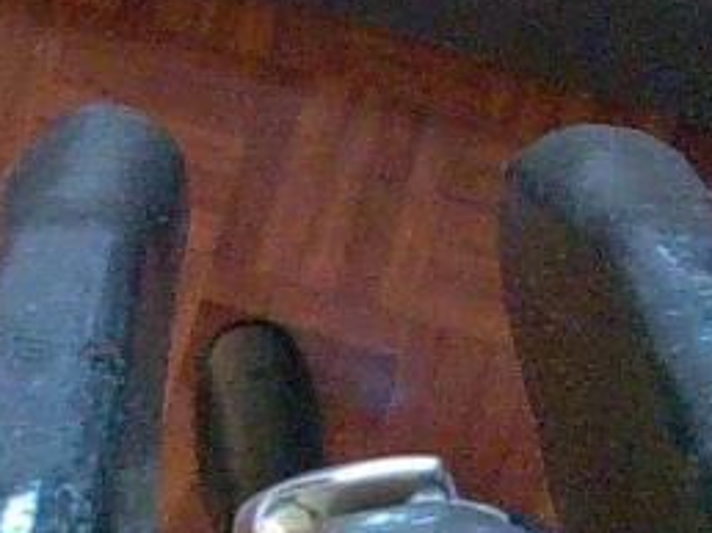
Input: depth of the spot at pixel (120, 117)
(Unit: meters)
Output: I'd say 0.094 m.
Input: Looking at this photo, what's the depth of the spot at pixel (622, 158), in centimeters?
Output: It's 9.0 cm away.
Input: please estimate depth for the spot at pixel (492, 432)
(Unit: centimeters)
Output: Close to 67.3 cm.
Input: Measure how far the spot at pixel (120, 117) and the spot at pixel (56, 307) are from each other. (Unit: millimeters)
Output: 31 mm
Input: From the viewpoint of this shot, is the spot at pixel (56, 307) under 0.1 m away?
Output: yep
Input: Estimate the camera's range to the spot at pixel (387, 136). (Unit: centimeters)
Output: The camera is 67.6 cm from the spot at pixel (387, 136).
